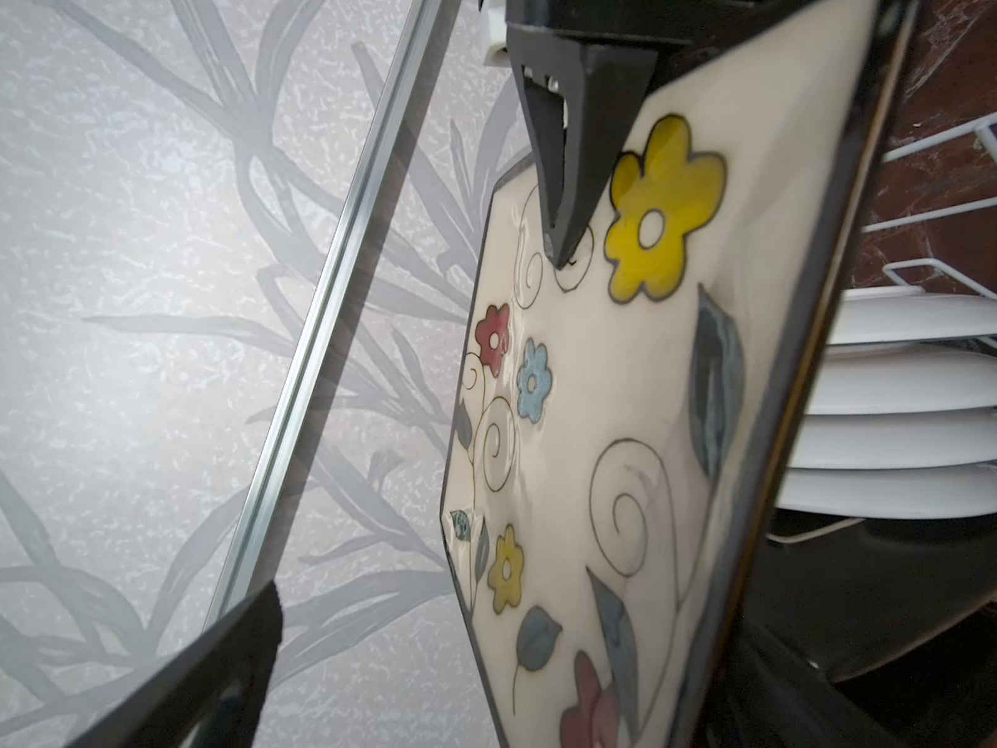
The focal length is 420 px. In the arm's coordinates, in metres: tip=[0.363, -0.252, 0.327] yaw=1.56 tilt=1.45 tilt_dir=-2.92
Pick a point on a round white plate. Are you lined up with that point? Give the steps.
Round white plate: pixel (949, 437)
Where the gripper would land if it went straight down: (613, 642)
Gap right in the image ≈ 0.060 m
Gap up in the image ≈ 0.073 m
Image right, in the arm's axes = (cos(yaw), sin(yaw)) = (cos(1.56), sin(1.56)) = (0.011, 1.000)
Image up, in the arm's axes = (-sin(yaw), cos(yaw)) = (-1.000, 0.011)
Move = gap right · image right + gap up · image up = 0.060 · (0.011, 1.000) + 0.073 · (-1.000, 0.011) = (-0.072, 0.061) m
New position = tip + move = (0.363, -0.252) + (-0.072, 0.061) = (0.291, -0.191) m
Length of the move = √((-0.072)² + 0.061²) = 0.094 m
Lined up (within 0.02 m)? 0.094 ≥ 0.02, so no
